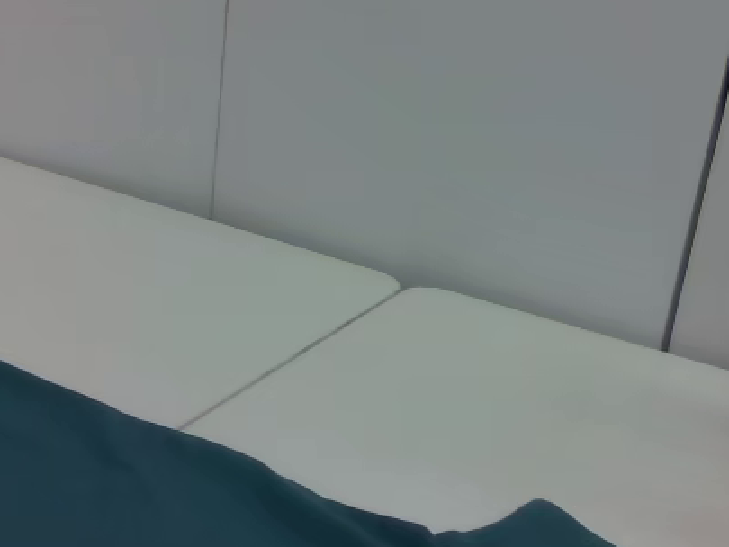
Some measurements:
Q: Give the 3D distance separating the point at x=503, y=209 and the point at x=571, y=24.
A: Best guess: 14.2 centimetres.
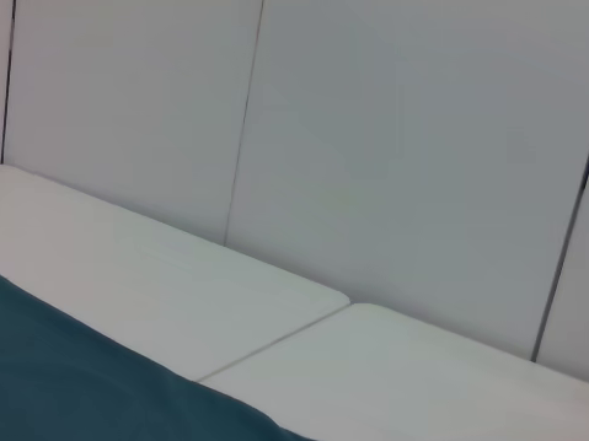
Q: Give the 3D distance separating the point at x=210, y=439 and the point at x=231, y=281.
A: Best guess: 33.5 centimetres.
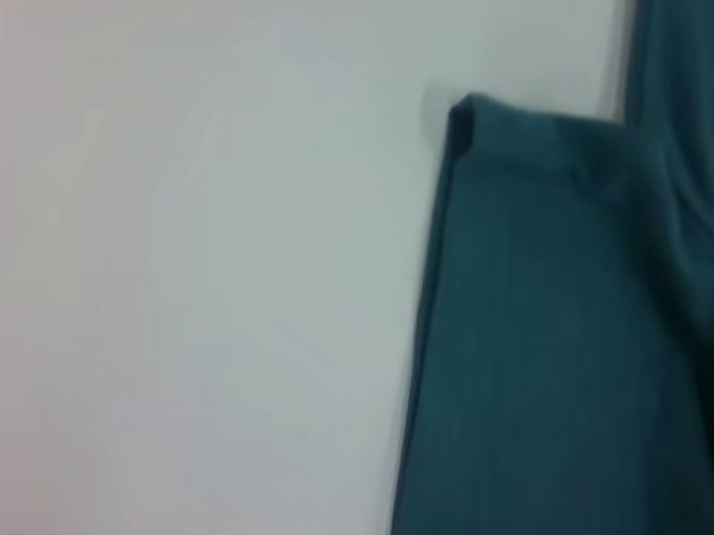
Q: Give the 3D distance separating the point at x=229, y=8 and the point at x=385, y=155.
A: Best guess: 5.8 centimetres.
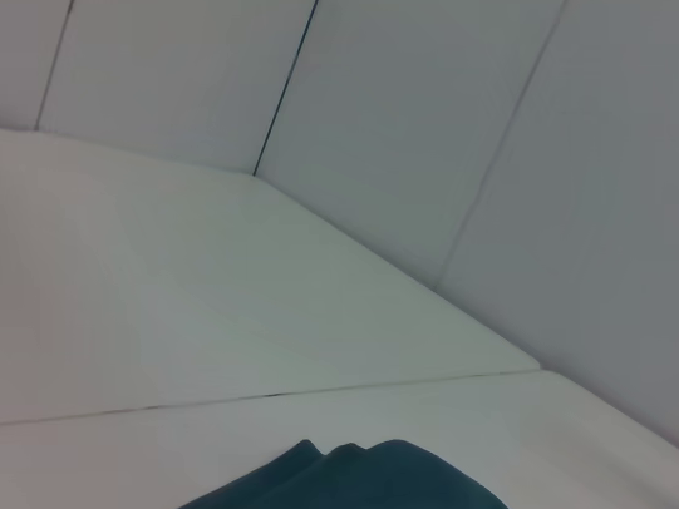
Q: Give the 3D distance separating the point at x=274, y=151 and the point at x=475, y=416.
A: Best guess: 69.5 centimetres.
